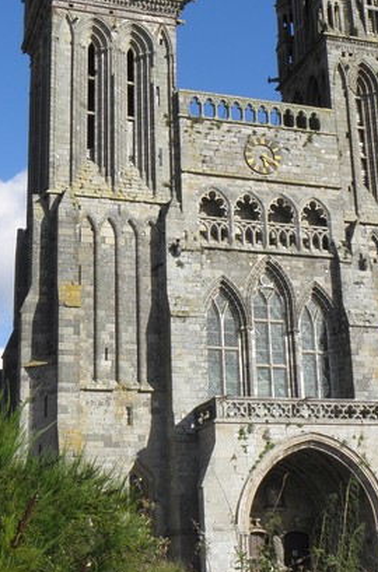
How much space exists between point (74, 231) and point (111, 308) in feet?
7.93

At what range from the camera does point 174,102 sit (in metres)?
32.2

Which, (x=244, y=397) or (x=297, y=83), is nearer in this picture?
(x=244, y=397)

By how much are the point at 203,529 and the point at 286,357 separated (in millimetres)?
6821

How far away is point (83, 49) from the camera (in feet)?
105

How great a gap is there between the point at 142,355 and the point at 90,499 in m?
17.6

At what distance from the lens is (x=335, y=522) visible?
94.7 ft

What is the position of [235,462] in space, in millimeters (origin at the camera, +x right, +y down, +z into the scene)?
(1215, 4505, 26891)

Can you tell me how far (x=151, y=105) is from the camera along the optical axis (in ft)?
105

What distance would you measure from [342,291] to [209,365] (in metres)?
4.82

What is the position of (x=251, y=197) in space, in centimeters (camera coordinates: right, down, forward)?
(194, -275, 3198)

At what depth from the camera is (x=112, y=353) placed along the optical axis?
2926 cm

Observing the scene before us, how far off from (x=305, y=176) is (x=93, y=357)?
9.29 metres

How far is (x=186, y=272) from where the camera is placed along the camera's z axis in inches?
1181

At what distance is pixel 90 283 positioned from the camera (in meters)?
29.5

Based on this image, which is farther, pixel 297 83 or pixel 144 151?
pixel 297 83

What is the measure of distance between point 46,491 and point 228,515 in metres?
16.0

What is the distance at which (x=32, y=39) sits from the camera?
114 ft

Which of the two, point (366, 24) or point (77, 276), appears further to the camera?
point (366, 24)

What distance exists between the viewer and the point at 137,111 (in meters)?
32.0

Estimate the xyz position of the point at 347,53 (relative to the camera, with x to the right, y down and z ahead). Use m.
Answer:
(5.51, -8.06, 35.06)
